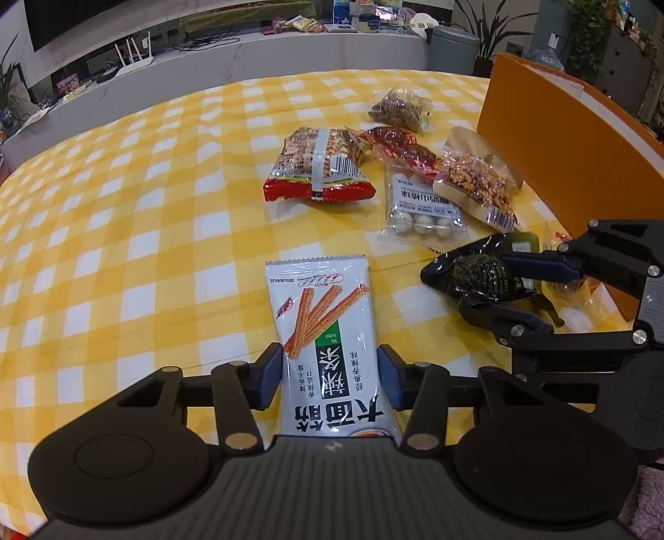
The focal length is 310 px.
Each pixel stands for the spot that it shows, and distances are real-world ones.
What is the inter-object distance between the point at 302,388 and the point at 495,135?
35.1 centimetres

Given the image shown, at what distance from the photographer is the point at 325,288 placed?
0.163 metres

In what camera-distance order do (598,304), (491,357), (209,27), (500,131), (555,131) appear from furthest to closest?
(209,27)
(500,131)
(555,131)
(598,304)
(491,357)

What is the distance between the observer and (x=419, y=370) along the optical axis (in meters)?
0.106

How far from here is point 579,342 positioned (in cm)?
10.0

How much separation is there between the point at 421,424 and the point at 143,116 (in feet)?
1.762

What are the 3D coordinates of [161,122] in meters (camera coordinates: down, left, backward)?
(-0.222, 0.246, -0.356)

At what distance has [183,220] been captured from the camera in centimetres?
23.8

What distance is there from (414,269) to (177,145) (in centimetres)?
30.1

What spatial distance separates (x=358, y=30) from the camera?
1.167 m

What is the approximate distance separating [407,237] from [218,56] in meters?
1.403

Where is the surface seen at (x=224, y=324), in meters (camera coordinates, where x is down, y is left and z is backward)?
(0.030, 0.068, -0.186)

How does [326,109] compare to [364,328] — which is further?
[326,109]

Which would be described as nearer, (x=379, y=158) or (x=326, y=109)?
(x=379, y=158)

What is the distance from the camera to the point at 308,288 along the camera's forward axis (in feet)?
0.535

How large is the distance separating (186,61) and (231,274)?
1405 millimetres

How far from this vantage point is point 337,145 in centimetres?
22.7

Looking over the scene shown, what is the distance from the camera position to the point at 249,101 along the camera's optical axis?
1.232 feet

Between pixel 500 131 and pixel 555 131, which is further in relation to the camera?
pixel 500 131

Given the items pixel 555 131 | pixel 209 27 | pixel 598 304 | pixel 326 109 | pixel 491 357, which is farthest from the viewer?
pixel 209 27

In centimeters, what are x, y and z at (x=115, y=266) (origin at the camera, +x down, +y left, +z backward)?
(-0.9, 17.9, -21.1)

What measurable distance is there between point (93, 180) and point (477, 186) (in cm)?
41.8

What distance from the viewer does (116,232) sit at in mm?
233
